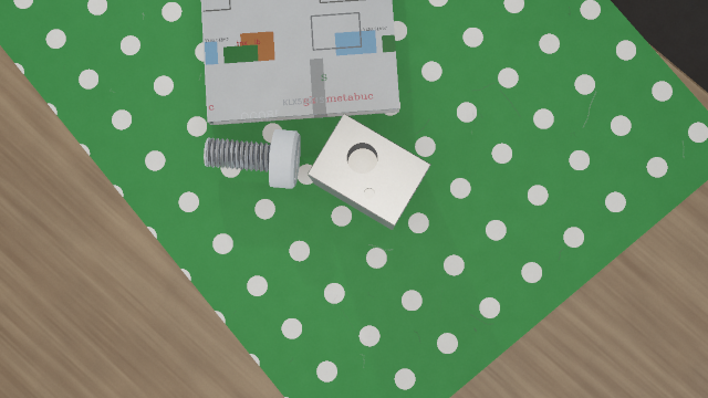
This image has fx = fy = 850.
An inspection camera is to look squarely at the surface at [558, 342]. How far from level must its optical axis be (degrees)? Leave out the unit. 90
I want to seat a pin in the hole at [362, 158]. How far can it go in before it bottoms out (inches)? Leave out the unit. 1.0
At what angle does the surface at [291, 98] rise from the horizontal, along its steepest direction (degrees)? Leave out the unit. 0
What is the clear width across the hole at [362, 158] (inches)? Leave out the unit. 0.7
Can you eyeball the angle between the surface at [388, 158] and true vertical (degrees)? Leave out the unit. 90
